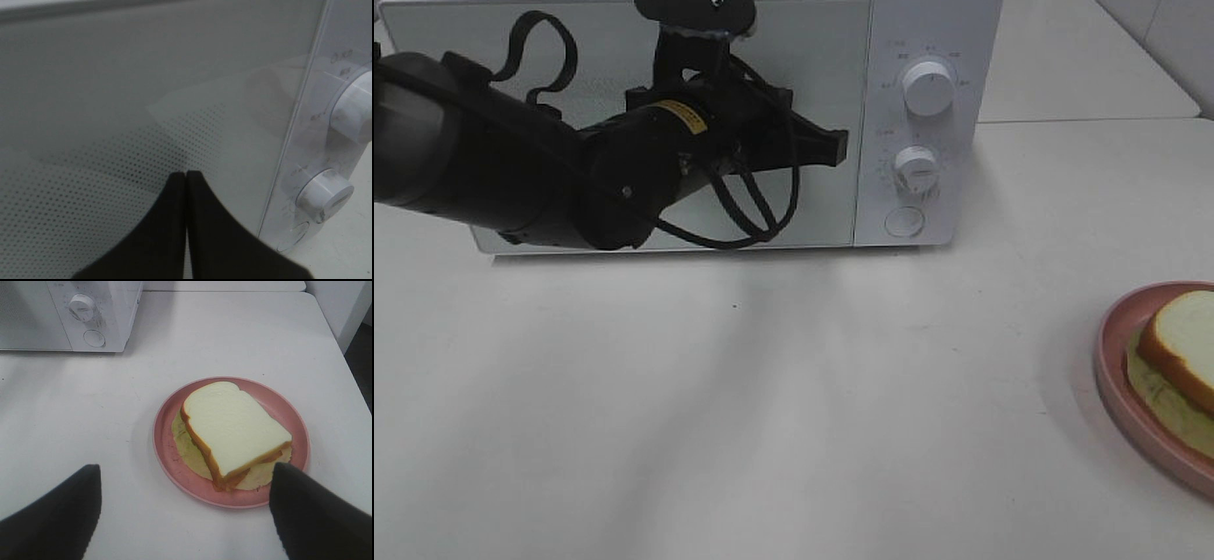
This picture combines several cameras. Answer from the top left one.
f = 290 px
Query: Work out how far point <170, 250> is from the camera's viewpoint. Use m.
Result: 0.067 m
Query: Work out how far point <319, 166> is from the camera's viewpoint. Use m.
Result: 0.238 m
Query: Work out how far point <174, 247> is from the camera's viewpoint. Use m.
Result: 0.069 m
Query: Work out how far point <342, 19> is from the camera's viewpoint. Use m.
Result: 0.150 m
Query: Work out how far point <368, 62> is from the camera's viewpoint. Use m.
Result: 0.186 m
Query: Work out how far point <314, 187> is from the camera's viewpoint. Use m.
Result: 0.240 m
